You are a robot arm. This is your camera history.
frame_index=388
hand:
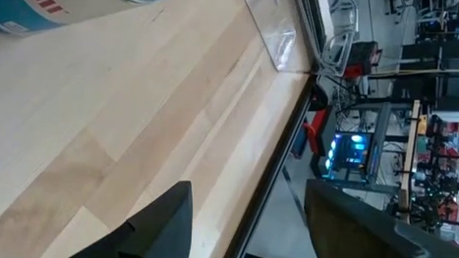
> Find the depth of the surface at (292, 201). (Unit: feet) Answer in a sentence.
From the viewpoint of this photo, the surface at (292, 201) is 8.8 feet away.
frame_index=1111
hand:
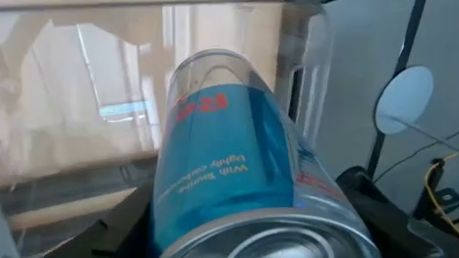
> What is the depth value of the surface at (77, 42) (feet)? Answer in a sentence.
The camera is separated from the surface at (77, 42) by 0.8 feet.
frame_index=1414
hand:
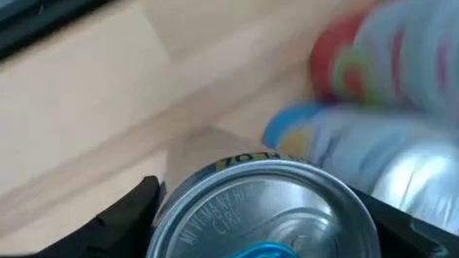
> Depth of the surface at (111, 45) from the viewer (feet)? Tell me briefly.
The depth at the surface at (111, 45) is 0.7 feet.
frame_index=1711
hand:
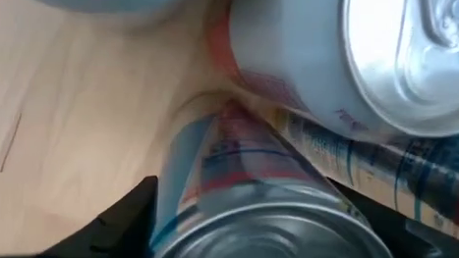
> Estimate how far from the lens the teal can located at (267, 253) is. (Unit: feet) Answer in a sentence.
The teal can located at (267, 253) has a depth from the camera of 0.2 feet.
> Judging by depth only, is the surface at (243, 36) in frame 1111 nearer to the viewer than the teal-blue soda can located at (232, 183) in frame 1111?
No
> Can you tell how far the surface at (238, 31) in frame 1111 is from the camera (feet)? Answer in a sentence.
Along the camera's viewing axis, the surface at (238, 31) in frame 1111 is 1.0 feet out.
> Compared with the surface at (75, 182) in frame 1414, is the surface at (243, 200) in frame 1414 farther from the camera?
No
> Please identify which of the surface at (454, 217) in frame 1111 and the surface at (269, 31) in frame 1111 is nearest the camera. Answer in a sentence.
Looking at the surface at (454, 217) in frame 1111 and the surface at (269, 31) in frame 1111, what sits nearer the lens is the surface at (269, 31) in frame 1111.
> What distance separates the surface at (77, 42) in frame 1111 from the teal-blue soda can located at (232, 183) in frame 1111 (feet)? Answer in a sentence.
Measured in 3D, the distance from the surface at (77, 42) in frame 1111 to the teal-blue soda can located at (232, 183) in frame 1111 is 0.8 feet.
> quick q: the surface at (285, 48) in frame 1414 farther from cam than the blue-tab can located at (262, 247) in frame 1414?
Yes
